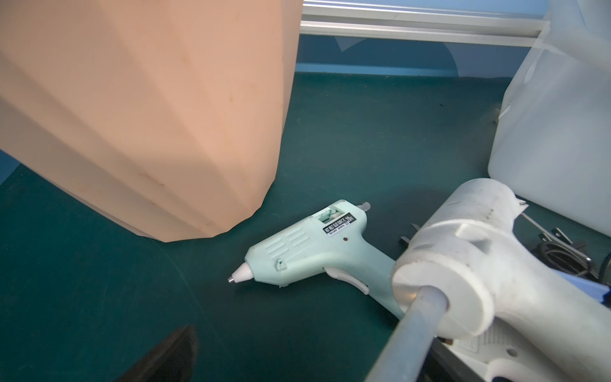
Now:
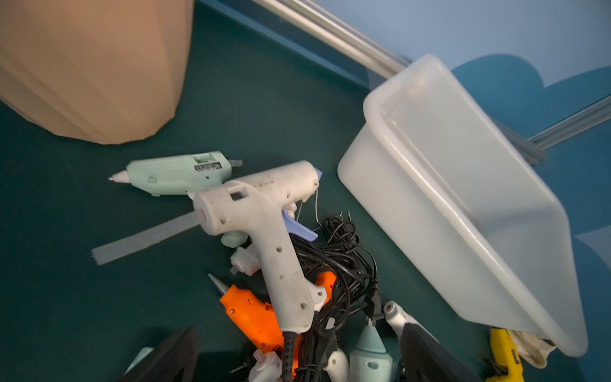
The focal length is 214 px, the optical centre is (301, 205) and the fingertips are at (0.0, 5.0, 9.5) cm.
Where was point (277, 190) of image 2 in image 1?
[505, 221]
